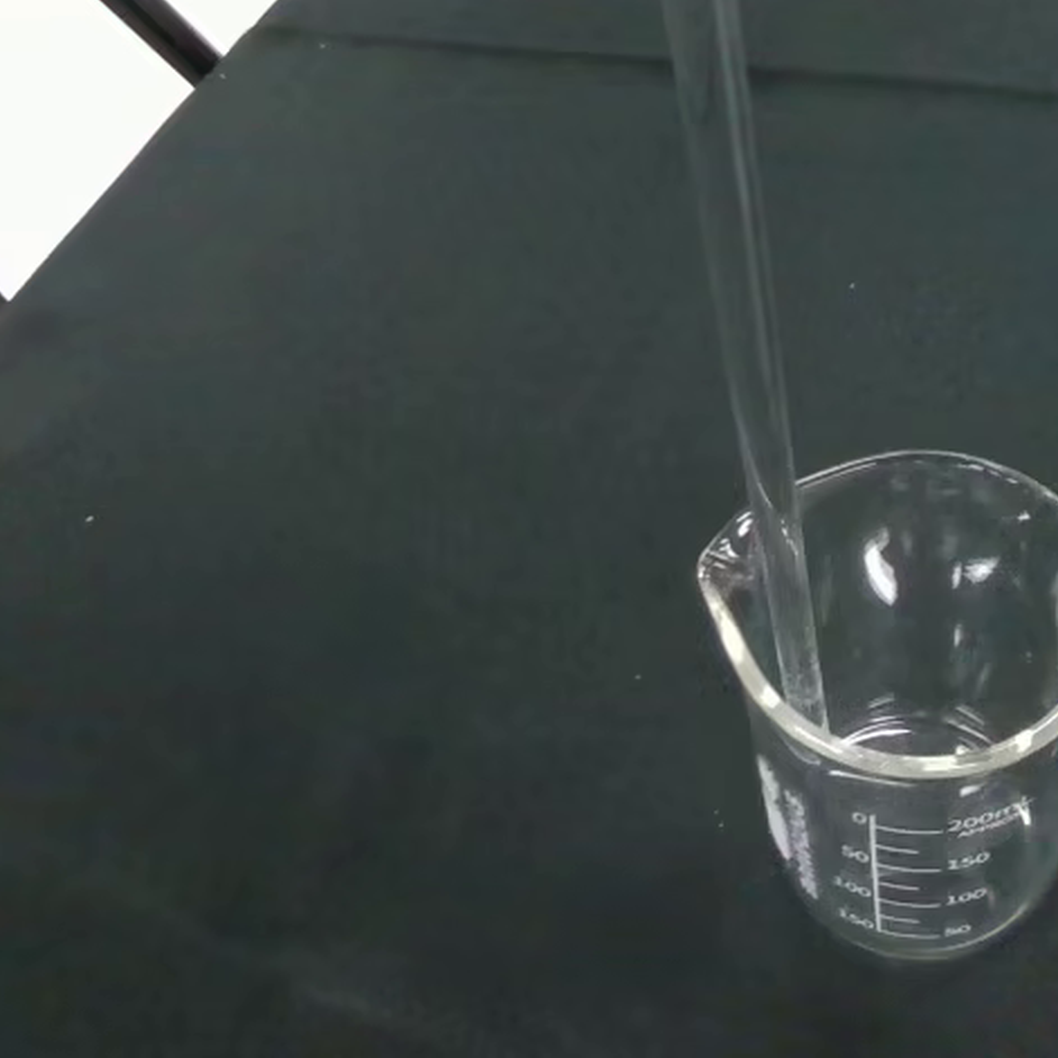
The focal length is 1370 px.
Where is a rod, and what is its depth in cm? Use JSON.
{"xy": [773, 517], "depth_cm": 26.7}
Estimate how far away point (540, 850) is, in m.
0.334
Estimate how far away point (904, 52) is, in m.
0.492
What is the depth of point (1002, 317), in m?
0.407
